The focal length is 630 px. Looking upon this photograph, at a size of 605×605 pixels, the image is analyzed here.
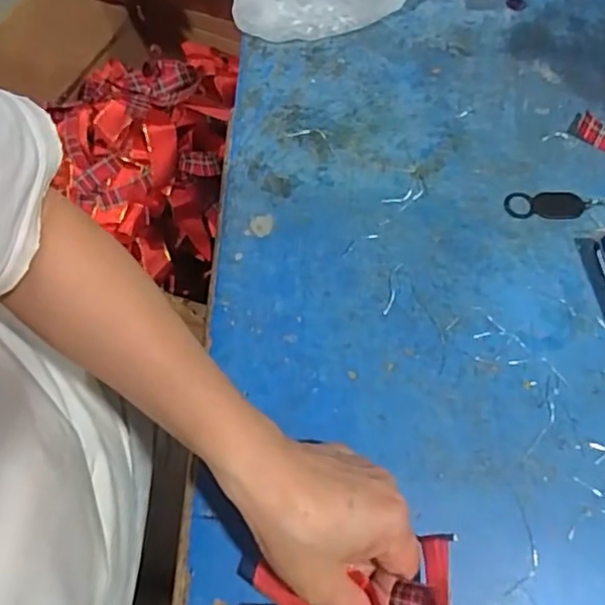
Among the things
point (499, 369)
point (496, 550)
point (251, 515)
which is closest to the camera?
point (251, 515)

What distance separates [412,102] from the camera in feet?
1.77

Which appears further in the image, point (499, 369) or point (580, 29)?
point (580, 29)

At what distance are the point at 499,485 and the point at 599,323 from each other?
14.3cm

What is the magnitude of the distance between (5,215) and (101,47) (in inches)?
34.10

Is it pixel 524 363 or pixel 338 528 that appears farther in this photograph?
pixel 524 363

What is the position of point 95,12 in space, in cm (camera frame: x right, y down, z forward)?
(-34.4, -48.2, 99.8)

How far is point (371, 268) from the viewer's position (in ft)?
1.57

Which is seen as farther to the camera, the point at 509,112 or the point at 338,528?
the point at 509,112

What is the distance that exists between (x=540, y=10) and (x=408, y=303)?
334mm

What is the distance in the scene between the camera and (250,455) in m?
0.34

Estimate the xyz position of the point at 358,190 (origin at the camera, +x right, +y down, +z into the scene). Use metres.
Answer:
(0.045, -0.092, 0.507)

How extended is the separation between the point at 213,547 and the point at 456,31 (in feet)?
1.58

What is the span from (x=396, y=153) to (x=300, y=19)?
0.16m

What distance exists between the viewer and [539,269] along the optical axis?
481 millimetres

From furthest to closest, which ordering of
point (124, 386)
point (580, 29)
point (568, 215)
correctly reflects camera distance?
point (580, 29)
point (568, 215)
point (124, 386)

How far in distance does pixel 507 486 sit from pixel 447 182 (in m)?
0.23

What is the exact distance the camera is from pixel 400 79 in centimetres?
54.8

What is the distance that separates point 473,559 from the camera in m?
0.41

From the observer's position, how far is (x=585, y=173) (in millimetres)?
516

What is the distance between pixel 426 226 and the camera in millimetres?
495

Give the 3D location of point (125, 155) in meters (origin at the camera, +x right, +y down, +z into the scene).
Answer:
(-0.235, -0.195, 0.813)

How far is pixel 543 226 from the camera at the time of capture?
0.50 meters
